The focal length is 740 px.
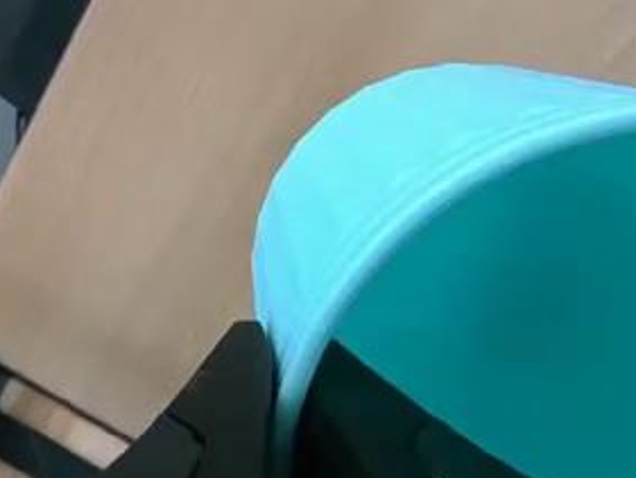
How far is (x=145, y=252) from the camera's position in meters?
0.187

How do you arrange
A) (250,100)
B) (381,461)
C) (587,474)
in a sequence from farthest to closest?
(250,100) > (587,474) > (381,461)

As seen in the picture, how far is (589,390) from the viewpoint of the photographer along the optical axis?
0.146 metres

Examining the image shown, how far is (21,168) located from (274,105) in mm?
68

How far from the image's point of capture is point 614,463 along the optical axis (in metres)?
0.140

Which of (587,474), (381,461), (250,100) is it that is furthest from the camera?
(250,100)

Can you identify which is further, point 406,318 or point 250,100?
point 250,100

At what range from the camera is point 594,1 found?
6.91 inches

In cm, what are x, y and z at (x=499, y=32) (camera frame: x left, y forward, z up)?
(-4.1, 17.7, 4.8)

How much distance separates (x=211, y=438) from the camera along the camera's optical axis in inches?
2.72

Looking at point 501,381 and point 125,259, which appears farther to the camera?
point 125,259

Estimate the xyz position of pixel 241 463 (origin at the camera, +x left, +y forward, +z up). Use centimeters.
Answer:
(0.7, 6.5, -2.0)

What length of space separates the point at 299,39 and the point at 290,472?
117 mm

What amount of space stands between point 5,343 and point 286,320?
0.417ft

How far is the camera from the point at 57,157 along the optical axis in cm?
18.3

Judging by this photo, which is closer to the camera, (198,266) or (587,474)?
(587,474)

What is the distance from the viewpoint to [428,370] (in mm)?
149

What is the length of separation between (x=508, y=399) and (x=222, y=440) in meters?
0.092

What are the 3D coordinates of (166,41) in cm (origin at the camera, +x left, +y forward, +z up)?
(3.8, 17.9, 4.9)

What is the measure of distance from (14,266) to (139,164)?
0.145 ft

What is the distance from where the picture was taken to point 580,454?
0.143 metres

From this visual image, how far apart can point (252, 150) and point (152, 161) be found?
26mm

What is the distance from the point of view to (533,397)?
0.148 m
